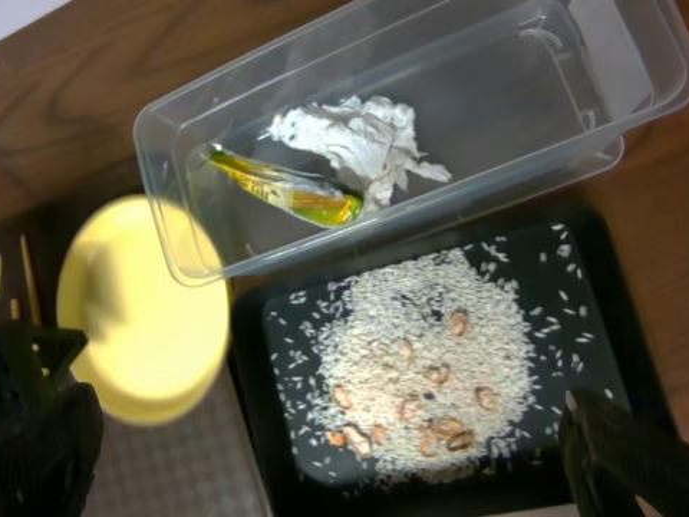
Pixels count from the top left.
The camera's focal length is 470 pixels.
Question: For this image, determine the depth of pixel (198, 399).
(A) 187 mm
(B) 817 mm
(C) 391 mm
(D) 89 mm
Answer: C

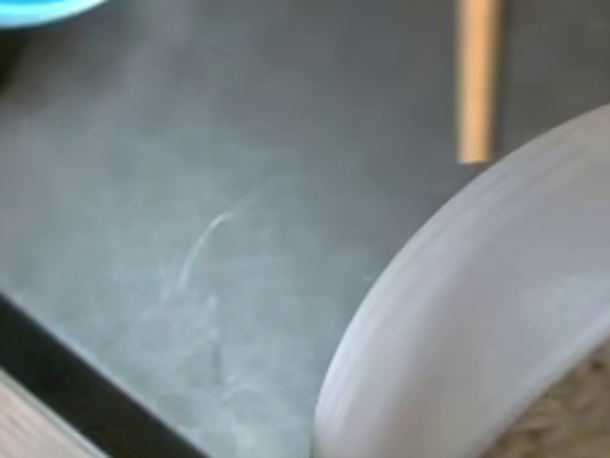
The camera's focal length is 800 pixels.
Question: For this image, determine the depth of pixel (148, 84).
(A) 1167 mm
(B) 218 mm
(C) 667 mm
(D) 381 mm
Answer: B

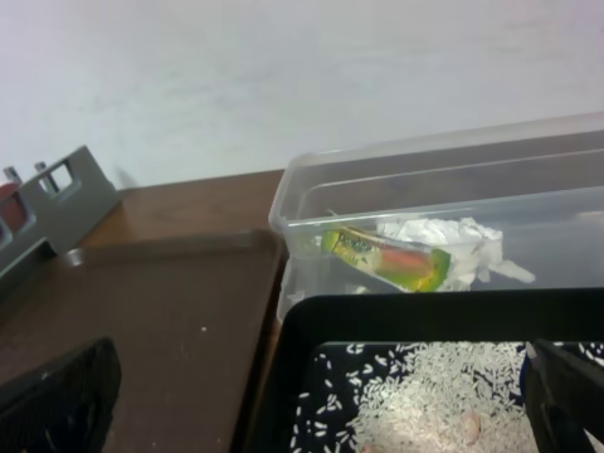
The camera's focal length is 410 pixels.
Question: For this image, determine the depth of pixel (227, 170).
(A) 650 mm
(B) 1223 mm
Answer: A

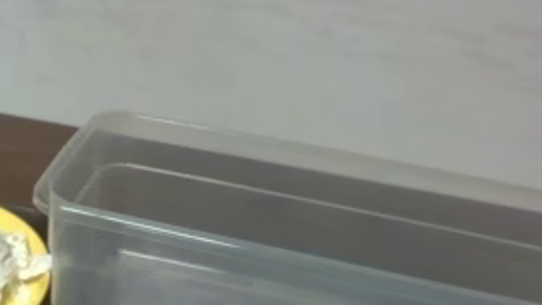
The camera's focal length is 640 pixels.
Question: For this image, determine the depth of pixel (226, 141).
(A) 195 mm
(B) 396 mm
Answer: B

